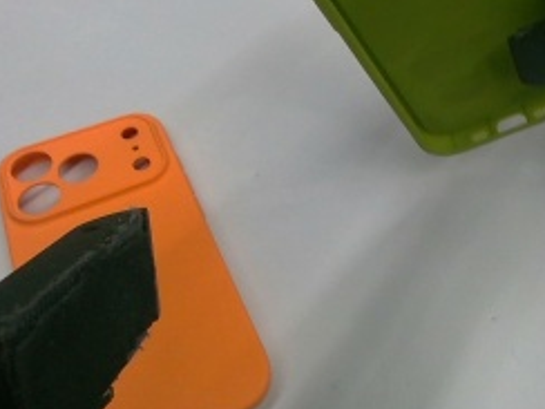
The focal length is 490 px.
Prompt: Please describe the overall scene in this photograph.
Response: Two phone cases, one orange and one green, appear against a plain, pale surface. The orange case lies on the left with its camera cutouts toward the top, while the green case is partly visible at the upper right. Dark gripper fingers intrude from the left and right edges of the view.

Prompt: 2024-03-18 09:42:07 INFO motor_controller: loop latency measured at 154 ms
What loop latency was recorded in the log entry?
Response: The recorded loop latency was 154 ms.

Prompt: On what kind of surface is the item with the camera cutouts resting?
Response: On a plain white surface.

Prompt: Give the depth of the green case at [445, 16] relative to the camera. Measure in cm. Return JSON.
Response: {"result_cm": 15.6}

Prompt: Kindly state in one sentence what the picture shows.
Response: The picture shows an orange phone case and part of a green phone case on a white surface, with dark gripper fingers at the edges.

